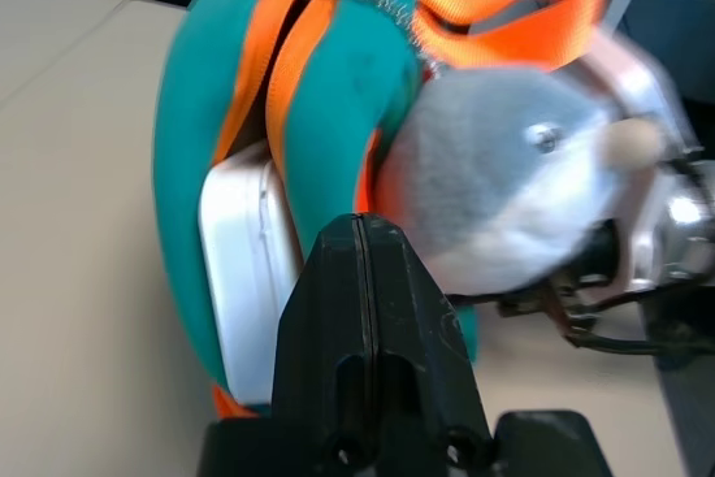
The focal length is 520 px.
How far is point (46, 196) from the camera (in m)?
0.399
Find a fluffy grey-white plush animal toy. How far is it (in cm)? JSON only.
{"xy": [507, 161], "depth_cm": 13.4}
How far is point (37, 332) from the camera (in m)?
0.321
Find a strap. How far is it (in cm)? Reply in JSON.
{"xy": [547, 38], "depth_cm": 17.1}
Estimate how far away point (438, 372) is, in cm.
7.5
